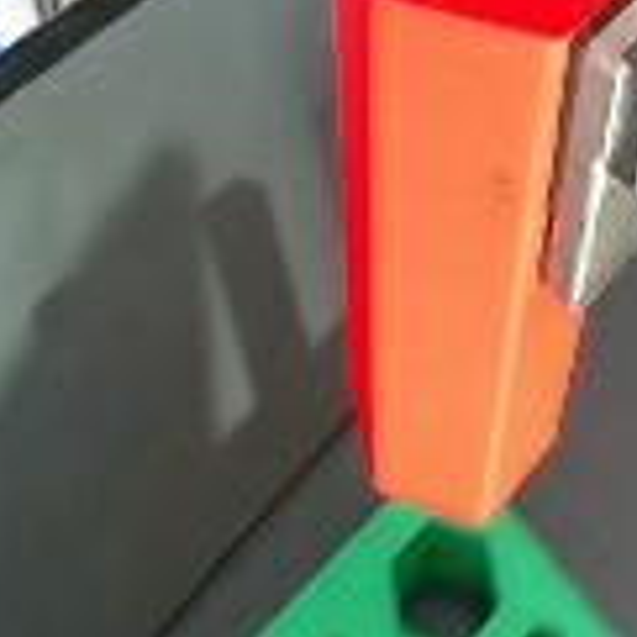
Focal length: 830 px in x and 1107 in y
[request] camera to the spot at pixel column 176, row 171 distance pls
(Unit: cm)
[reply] 44.6 cm
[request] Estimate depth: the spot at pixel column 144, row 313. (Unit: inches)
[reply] 17.3 in
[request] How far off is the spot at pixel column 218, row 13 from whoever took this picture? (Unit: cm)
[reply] 45.6 cm
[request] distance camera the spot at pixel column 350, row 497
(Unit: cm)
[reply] 47.2 cm
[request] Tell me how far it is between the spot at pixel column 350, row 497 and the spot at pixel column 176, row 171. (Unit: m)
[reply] 0.165 m
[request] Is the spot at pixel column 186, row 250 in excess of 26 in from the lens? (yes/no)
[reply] no
